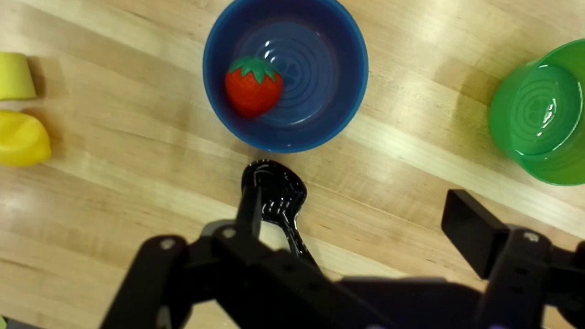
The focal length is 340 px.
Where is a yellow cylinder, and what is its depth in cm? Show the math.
Position in the image: (16, 76)
Endpoints: (18, 53), (18, 100)
Span in pixels = 100 - 53 = 47 px
Real span ~ 4.0 cm
Depth = focal length * real span / span in pixels = 340 * 4.0 / 47 = 28.9 cm
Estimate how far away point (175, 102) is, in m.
0.309
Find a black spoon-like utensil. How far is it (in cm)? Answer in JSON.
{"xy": [278, 187], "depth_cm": 30.3}
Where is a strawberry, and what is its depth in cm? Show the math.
Position in the image: (254, 93)
Endpoints: (233, 62), (271, 109)
Span in pixels = sqrt((271 - 233)**2 + (109 - 62)**2) = 60 px
Real span ~ 4.7 cm
Depth = focal length * real span / span in pixels = 340 * 4.7 / 60 = 26.6 cm
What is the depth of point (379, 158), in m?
0.327
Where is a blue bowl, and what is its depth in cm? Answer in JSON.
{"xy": [316, 78], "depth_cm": 28.6}
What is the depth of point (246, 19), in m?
0.257
